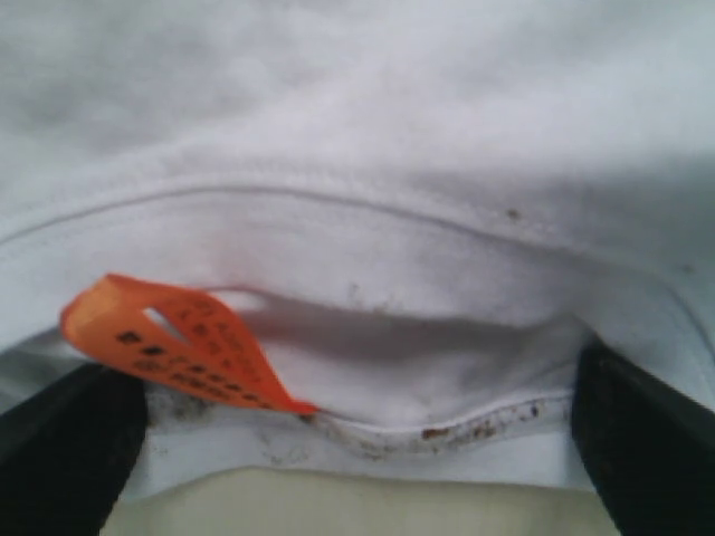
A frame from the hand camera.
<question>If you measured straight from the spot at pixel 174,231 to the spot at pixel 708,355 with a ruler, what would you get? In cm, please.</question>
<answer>Looks like 10.6 centimetres.</answer>
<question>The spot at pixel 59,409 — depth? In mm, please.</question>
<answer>Maybe 89 millimetres.</answer>
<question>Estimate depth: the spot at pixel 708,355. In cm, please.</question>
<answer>11.1 centimetres or so.</answer>
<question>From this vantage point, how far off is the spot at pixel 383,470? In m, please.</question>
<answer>0.124 metres, roughly.</answer>
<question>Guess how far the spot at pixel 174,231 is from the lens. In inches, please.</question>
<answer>The spot at pixel 174,231 sits about 3.8 inches away.</answer>
